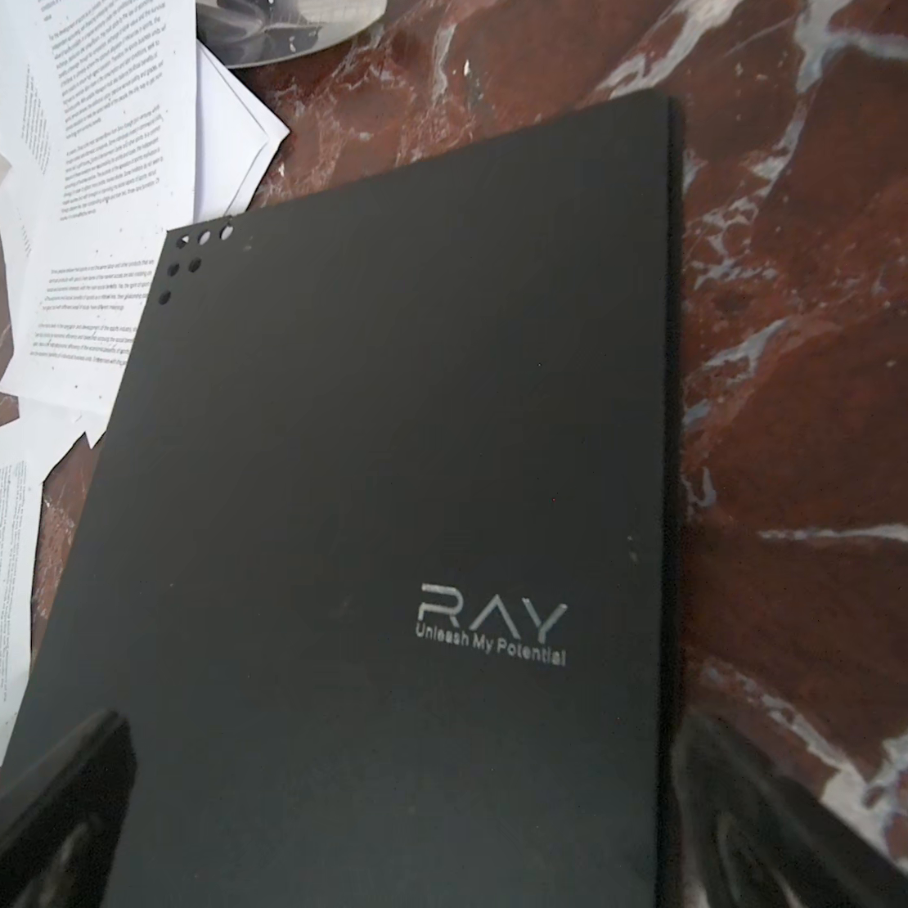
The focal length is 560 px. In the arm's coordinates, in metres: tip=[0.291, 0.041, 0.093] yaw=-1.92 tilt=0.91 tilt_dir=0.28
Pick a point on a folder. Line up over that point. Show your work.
Folder: pixel (355, 479)
Where the gripper would land: (539, 674)
Offset right in the image ≈ -0.061 m
Offset up in the image ≈ 0.052 m
Image right, in the arm's axes = (cos(yaw), sin(yaw)) = (cos(-1.92), sin(-1.92)) = (-0.342, -0.940)
Image up, in the arm's axes = (-sin(yaw), cos(yaw)) = (0.940, -0.342)
Move = offset right * image right + offset up * image up = -0.061 * (-0.342, -0.940) + 0.052 * (0.940, -0.342) = (0.070, 0.040) m
New position = tip + move = (0.291, 0.041) + (0.070, 0.040) = (0.361, 0.081) m
Length of the move = sqrt(0.070^2 + 0.040^2) = 0.081 m
Lined up already (within 0.02 m)? 0.081 >= 0.02, so no
